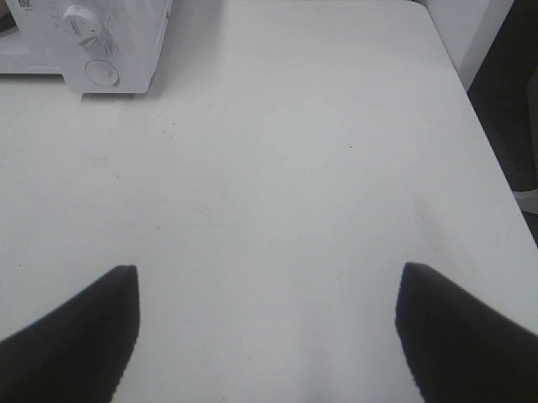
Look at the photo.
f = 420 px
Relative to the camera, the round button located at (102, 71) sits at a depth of 475 mm.
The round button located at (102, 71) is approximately 34 mm in width.
